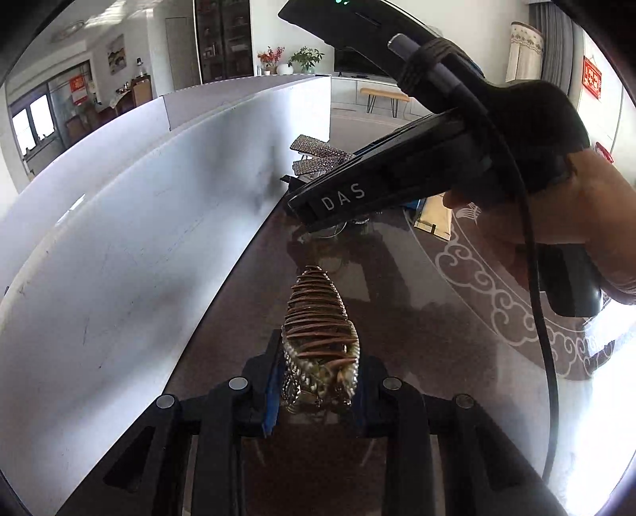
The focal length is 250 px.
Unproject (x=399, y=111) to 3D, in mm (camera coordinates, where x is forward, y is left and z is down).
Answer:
(2072, -945, -1760)

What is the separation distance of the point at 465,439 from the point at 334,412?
7.1 cm

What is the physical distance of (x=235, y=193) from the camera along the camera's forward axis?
139 millimetres

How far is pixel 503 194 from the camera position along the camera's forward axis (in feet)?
0.206

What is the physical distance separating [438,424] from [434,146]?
0.092m

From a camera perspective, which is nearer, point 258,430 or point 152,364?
point 258,430

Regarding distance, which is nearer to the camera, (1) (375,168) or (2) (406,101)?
(1) (375,168)

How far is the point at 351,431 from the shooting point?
3.92 inches

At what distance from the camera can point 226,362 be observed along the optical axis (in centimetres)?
12.2

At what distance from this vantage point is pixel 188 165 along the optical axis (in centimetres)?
9.2

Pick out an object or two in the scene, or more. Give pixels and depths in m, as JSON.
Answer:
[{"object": "dark glossy tabletop", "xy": [417, 357], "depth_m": 0.122}]

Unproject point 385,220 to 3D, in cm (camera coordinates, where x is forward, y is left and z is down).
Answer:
(19.6, -6.2, -4.6)

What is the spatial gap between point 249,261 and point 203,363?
7.7 cm

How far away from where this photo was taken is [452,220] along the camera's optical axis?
200 mm

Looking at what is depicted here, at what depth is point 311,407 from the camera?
10.7cm

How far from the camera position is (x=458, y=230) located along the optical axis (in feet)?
0.628

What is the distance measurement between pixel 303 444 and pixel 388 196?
116 millimetres

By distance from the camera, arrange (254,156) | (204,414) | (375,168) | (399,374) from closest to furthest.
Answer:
(204,414)
(375,168)
(399,374)
(254,156)
